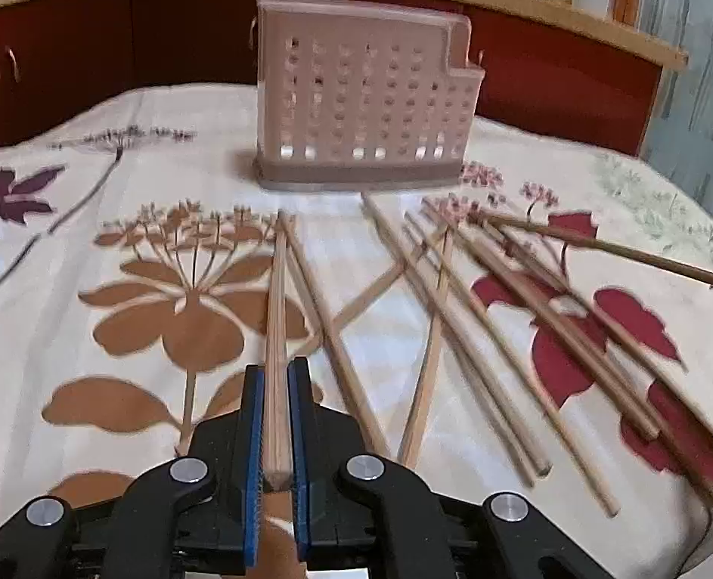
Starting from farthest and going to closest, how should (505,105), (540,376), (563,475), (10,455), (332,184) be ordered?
(505,105), (332,184), (540,376), (563,475), (10,455)

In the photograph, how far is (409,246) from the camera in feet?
1.069

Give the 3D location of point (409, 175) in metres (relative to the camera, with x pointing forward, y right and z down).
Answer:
(0.389, 0.047, -0.096)

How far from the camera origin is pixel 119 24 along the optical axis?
31.85 inches

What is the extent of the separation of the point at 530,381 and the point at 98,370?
22.4cm

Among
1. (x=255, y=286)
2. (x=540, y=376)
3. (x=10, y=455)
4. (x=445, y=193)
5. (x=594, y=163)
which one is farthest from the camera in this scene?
(x=594, y=163)

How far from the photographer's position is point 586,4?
34.12 inches

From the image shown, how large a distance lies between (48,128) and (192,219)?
67.5 centimetres

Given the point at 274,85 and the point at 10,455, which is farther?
the point at 274,85

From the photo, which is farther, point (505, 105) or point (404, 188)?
point (505, 105)

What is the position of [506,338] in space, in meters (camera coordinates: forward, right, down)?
(0.264, 0.090, 0.029)

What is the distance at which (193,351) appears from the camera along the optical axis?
8.72 inches

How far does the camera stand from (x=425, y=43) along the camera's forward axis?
12.27 inches

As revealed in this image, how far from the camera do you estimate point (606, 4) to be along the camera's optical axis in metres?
0.838

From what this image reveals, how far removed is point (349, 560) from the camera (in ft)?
0.232

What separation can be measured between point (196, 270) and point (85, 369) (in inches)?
3.80

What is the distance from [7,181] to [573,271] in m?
0.490

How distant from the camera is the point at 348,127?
34.1 centimetres

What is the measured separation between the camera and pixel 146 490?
0.229 feet

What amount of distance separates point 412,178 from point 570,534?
304mm

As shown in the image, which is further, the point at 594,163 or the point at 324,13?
the point at 594,163

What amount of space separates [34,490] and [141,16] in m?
1.040

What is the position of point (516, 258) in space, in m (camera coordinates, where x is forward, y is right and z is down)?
(0.335, 0.121, -0.021)
